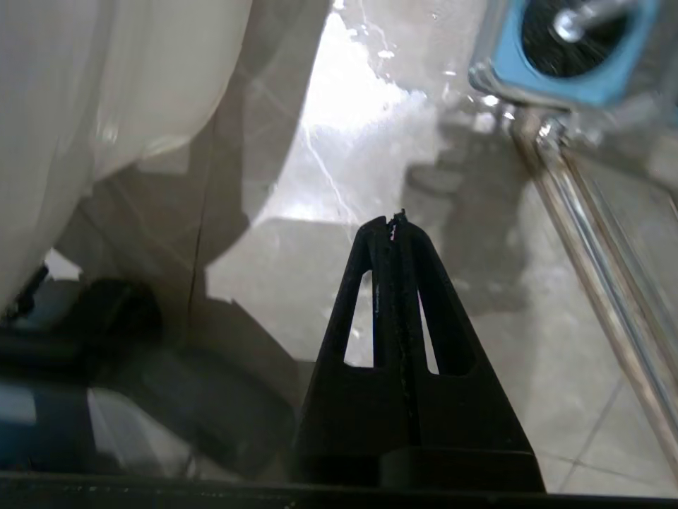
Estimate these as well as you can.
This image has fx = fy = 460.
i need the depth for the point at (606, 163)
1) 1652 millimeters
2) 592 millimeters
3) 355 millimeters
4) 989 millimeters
3)
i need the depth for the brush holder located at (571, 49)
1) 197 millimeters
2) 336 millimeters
2)
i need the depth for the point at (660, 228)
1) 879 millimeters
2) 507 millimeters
2)
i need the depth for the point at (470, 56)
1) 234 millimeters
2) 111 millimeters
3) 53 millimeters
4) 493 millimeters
4)
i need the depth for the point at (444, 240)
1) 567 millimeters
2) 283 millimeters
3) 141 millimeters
1)
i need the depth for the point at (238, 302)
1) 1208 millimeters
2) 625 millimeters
2)
